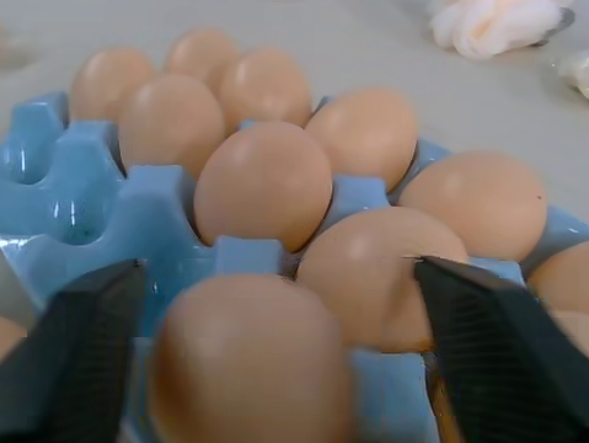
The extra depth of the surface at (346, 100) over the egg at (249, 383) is 109 millimetres.
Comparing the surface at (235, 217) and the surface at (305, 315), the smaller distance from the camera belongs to the surface at (305, 315).
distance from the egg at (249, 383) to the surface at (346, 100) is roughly 135 millimetres
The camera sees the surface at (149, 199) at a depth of 148 millimetres.
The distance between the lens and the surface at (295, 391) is 85 millimetres.
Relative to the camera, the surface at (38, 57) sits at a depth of 329 millimetres.
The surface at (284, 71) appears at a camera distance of 216 millimetres.
